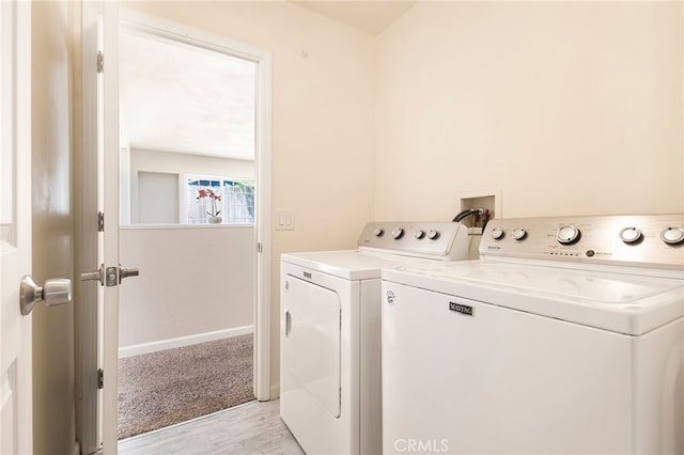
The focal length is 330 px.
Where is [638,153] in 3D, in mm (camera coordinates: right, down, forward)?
(1029, -258, 1151)

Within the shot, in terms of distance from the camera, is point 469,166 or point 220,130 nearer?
point 469,166

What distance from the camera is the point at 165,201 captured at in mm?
5996

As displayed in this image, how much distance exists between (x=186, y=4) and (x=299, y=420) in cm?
217

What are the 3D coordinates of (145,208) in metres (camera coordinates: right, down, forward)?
(-3.48, -0.33, 5.89)

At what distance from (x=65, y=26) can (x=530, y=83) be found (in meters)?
1.98

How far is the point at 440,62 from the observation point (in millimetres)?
1891

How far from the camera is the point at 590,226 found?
1.07 meters

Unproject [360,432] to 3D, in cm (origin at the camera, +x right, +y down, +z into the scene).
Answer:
(7, 75, 121)

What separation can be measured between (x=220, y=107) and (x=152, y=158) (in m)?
3.02

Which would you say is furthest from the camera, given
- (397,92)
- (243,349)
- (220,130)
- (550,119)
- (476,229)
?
(220,130)

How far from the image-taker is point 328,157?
220 cm

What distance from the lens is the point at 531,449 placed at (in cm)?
68

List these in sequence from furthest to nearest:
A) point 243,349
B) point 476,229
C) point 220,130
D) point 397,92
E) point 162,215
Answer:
point 162,215 → point 220,130 → point 243,349 → point 397,92 → point 476,229

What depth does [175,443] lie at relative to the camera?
5.28 feet

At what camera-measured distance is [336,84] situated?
223cm

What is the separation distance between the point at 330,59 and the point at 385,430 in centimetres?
212

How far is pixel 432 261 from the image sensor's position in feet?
4.82

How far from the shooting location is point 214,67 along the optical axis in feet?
8.58

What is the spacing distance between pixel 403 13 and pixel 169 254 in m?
2.50

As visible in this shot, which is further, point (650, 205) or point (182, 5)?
point (182, 5)

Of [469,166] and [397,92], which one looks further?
[397,92]

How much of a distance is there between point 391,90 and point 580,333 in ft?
6.58
